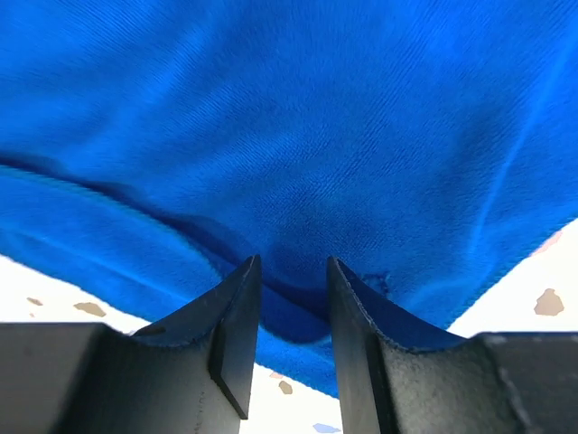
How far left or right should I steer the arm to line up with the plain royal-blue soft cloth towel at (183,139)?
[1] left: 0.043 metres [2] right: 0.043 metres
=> 1
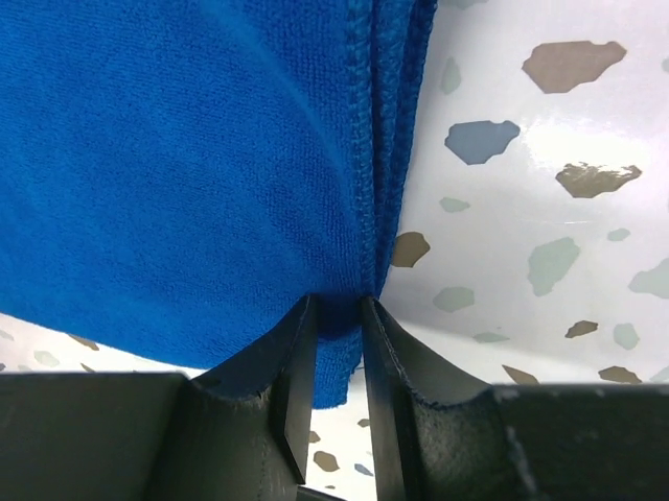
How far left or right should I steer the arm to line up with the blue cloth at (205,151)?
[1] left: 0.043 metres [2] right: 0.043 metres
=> 1
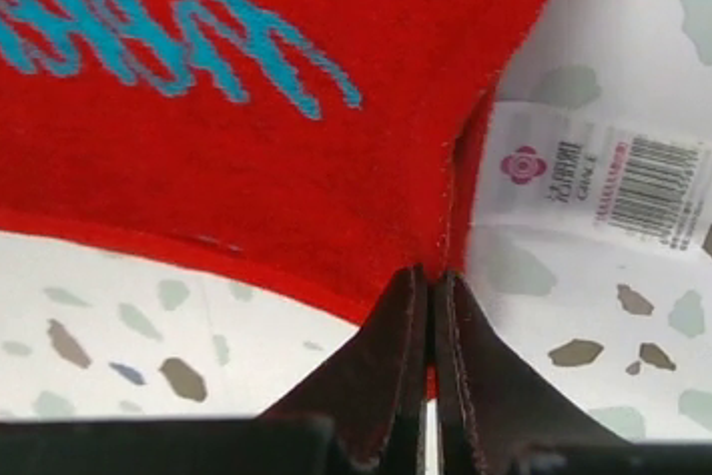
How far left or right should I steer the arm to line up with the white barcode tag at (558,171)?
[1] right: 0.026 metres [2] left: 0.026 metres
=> 1
